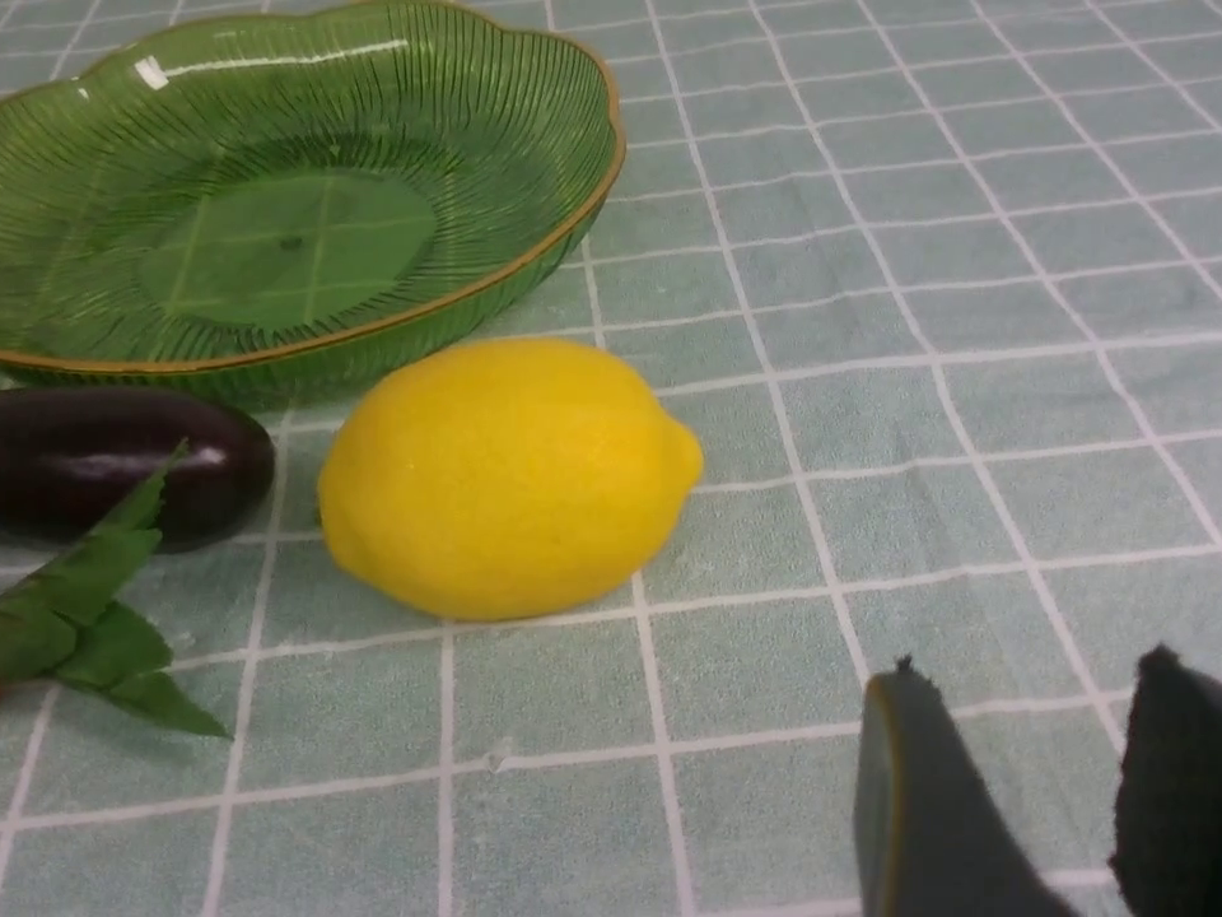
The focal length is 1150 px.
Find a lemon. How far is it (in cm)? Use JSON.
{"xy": [507, 479], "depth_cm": 24.9}
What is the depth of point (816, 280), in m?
0.38
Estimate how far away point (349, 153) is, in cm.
47.3
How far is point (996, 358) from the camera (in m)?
0.34
